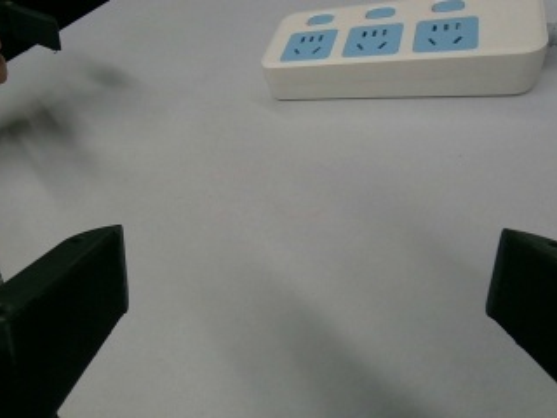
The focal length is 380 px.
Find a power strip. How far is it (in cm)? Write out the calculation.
Location: (402, 47)
Edges: (266, 51), (546, 45)
Apparent size = sqrt((546 - 266)**2 + (51 - 45)**2) = 280 px
True size ~ 16.4 cm
Depth = focal length * true size / apparent size = 380 * 16.4 / 280 = 22.3 cm
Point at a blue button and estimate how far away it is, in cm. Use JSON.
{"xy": [321, 20], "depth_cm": 27.1}
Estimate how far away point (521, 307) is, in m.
0.08
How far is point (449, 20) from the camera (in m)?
0.23
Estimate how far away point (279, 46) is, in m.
0.27
